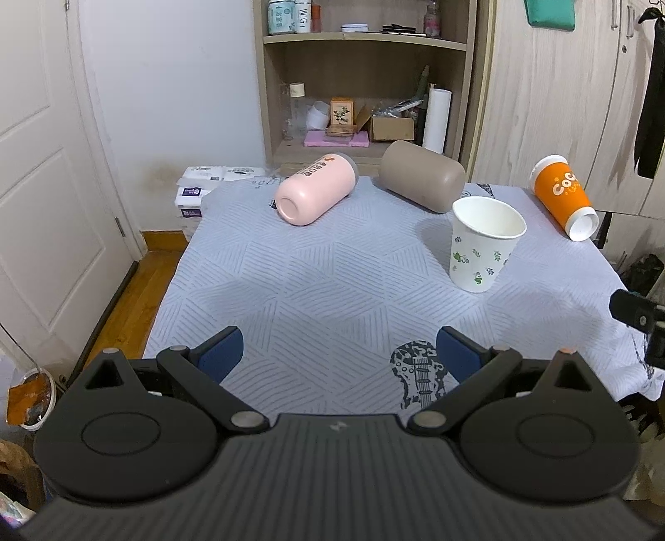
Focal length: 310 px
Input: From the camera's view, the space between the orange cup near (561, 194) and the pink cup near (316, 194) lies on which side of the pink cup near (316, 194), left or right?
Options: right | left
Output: right
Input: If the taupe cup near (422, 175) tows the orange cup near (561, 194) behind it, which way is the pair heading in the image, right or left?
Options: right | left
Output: left
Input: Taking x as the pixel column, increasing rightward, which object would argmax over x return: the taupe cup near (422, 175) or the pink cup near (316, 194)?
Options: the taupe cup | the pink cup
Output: the taupe cup
